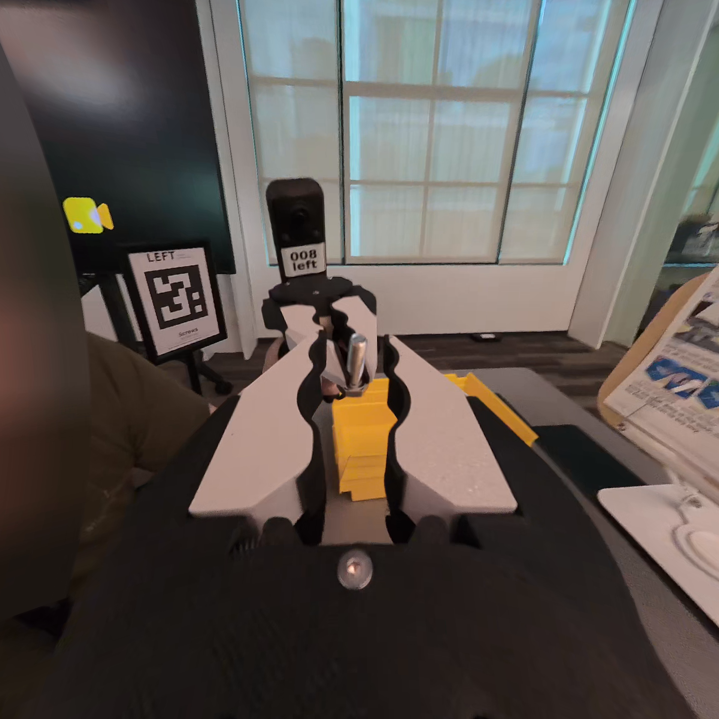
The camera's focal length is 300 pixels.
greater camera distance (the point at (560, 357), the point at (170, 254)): The point at (560, 357).
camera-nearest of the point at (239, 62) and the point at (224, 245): The point at (224, 245).
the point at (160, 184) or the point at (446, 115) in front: The point at (160, 184).
